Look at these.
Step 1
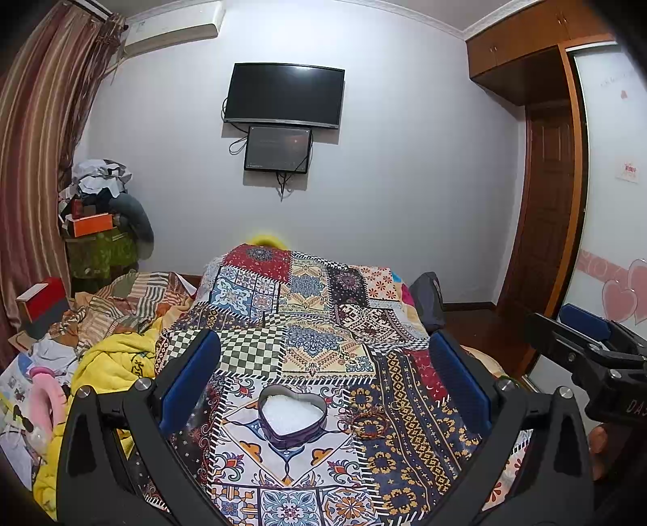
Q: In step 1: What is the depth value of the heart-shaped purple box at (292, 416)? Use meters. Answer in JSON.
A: {"answer_m": 0.299}
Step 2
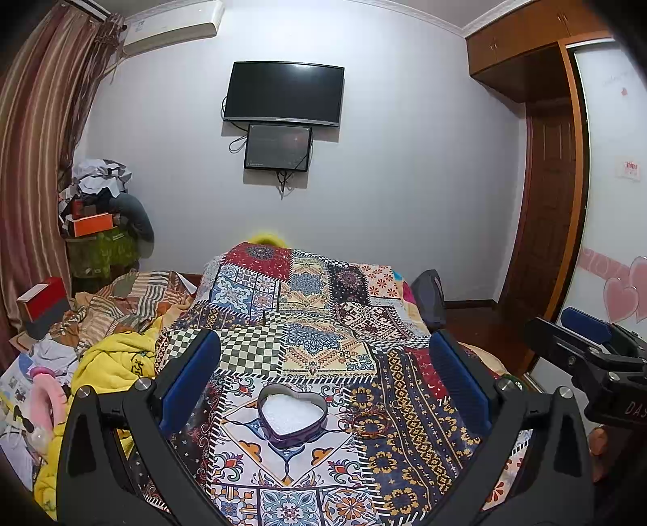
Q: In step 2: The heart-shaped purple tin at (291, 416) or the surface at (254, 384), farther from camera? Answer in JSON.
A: {"answer": "surface at (254, 384)"}
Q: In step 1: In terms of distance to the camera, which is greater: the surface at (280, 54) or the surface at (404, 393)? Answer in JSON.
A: {"answer": "surface at (280, 54)"}
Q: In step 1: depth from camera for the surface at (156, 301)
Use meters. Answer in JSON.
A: {"answer_m": 0.887}
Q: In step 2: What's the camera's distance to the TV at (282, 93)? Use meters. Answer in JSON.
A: {"answer_m": 1.275}
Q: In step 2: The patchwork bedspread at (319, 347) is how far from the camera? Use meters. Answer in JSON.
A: {"answer_m": 0.456}
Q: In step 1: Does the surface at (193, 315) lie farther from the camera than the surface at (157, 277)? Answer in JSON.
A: {"answer": false}
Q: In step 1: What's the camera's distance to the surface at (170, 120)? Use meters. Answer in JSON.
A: {"answer_m": 1.269}
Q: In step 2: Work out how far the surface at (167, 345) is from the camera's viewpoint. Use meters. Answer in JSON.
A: {"answer_m": 0.425}
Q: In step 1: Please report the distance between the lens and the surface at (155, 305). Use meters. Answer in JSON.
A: {"answer_m": 0.845}
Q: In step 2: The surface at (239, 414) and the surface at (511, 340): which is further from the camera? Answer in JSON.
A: {"answer": "surface at (511, 340)"}
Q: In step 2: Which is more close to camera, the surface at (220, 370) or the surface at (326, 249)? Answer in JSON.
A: {"answer": "surface at (220, 370)"}
